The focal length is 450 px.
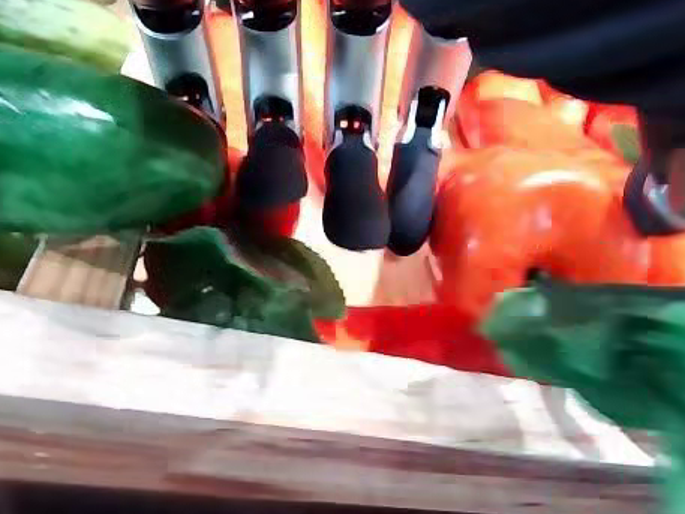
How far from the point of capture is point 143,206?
0.085m

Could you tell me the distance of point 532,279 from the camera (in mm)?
103

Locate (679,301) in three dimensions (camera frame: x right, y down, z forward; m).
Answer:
(0.057, 0.007, 0.079)

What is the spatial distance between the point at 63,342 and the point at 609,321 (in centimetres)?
9.6

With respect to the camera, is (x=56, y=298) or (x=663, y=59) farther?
(x=56, y=298)

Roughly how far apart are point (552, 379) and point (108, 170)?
91 mm

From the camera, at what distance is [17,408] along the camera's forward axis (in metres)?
0.074

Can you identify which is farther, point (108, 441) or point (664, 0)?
point (108, 441)

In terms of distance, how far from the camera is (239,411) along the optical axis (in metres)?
0.083

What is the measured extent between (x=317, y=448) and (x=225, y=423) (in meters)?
0.020

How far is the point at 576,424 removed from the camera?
0.346ft

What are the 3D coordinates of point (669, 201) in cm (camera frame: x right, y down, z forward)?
(6.5, -1.1, 9.3)

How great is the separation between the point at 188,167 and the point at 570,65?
0.065 m

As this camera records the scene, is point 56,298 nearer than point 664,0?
No

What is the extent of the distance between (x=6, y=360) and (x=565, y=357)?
9.7 centimetres

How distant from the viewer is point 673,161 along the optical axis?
0.083m

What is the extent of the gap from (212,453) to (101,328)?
0.103 feet

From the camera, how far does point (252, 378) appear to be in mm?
88

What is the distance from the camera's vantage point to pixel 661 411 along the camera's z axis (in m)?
0.079

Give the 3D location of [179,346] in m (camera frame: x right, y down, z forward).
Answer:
(-0.031, 0.017, 0.086)

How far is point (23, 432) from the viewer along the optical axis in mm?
78
